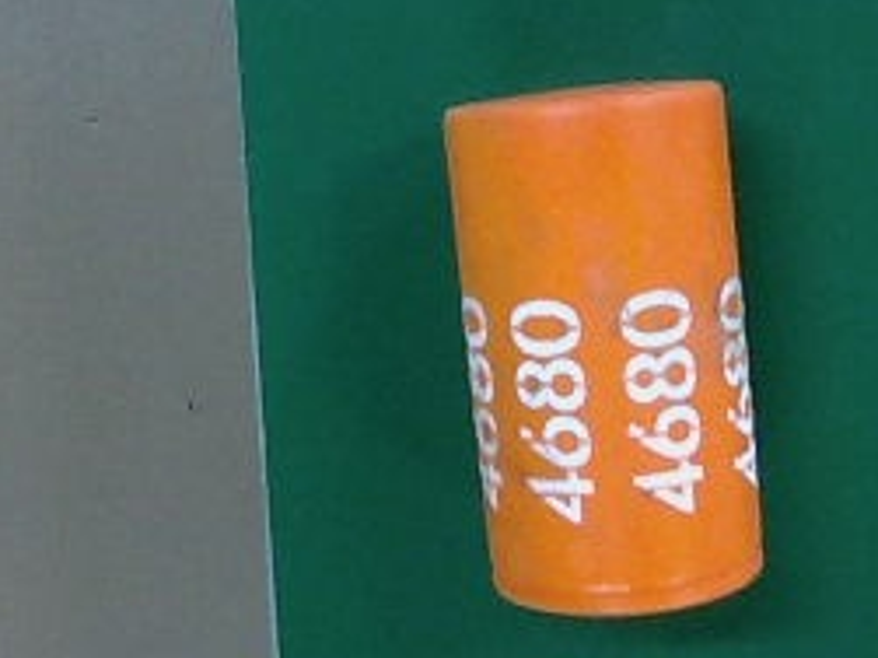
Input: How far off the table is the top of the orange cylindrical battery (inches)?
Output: roughly 4.1 in
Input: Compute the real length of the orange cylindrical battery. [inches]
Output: roughly 3.3 in
